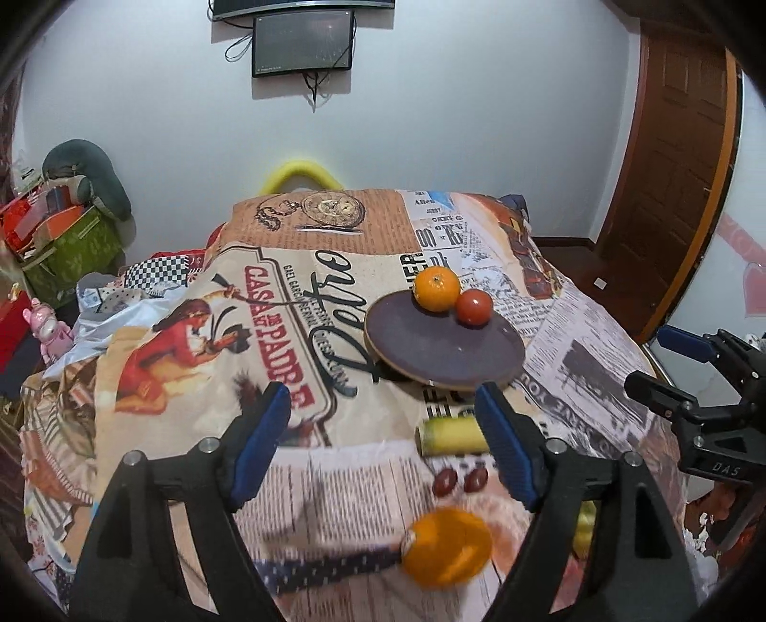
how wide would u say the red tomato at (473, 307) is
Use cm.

approx. 5.2cm

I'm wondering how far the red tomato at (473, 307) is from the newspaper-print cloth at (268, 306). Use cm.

approx. 26.7cm

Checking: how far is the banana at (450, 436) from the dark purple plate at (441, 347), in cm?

approx. 12.6cm

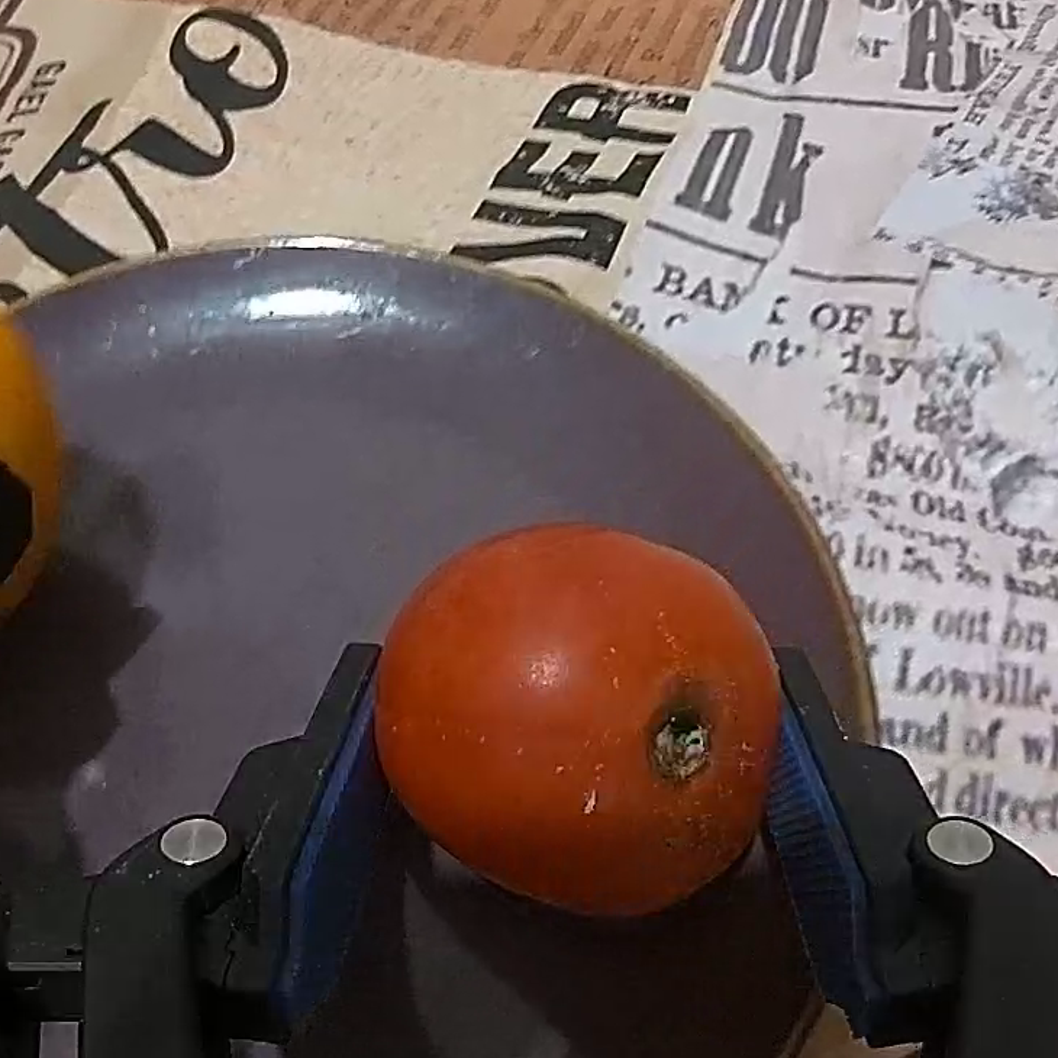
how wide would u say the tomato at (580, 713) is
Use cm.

approx. 4.7cm

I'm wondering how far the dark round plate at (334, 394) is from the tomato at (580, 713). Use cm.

approx. 10.1cm

